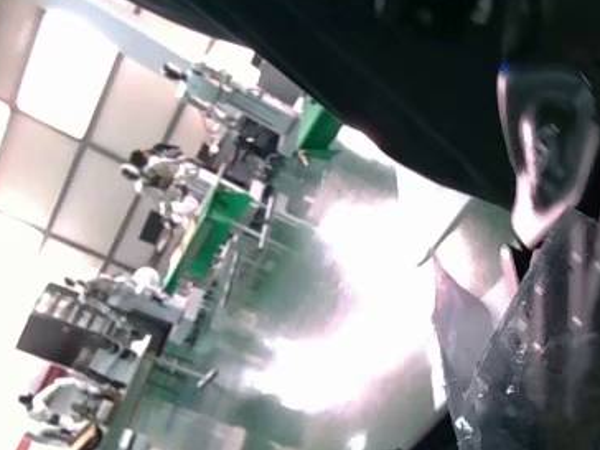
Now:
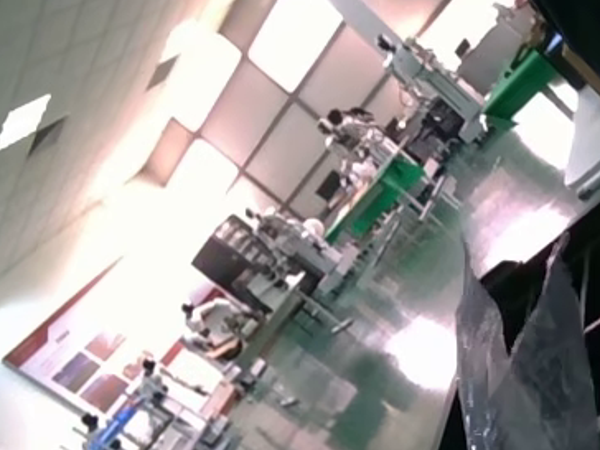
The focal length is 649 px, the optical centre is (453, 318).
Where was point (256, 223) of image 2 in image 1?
[80, 289]
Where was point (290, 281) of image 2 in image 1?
[137, 348]
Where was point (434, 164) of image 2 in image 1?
[259, 184]
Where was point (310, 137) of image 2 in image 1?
[116, 182]
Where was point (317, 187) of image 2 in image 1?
[138, 232]
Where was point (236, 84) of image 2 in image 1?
[13, 141]
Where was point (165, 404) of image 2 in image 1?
out of view
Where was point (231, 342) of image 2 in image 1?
[88, 430]
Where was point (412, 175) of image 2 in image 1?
[240, 203]
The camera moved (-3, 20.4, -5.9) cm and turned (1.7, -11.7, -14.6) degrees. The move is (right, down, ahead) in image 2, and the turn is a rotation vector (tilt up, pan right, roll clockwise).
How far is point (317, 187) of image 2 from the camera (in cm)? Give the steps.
Same point in image 1: (138, 232)
Lens distortion: small
Corrected for the turn = (138, 232) rotated by (-1.7, 11.7, 14.6) degrees = (315, 202)
Disparity in y = 202 - 187 = 15 px
Pixels from centre = 202 - 318 = -116 px
Depth = (focal length * move down - pixels from centre * move ahead) / disparity = (649 * 20.4 - (-116) * (-5.9)) / 15 = (13239.6 - 684.4) / 15 = 12555.2 / 15 = 837.0 cm
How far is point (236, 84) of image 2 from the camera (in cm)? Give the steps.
Same point in image 1: (13, 141)
Lens distortion: too large to triangulate
Depth by eye: about 805.6 cm
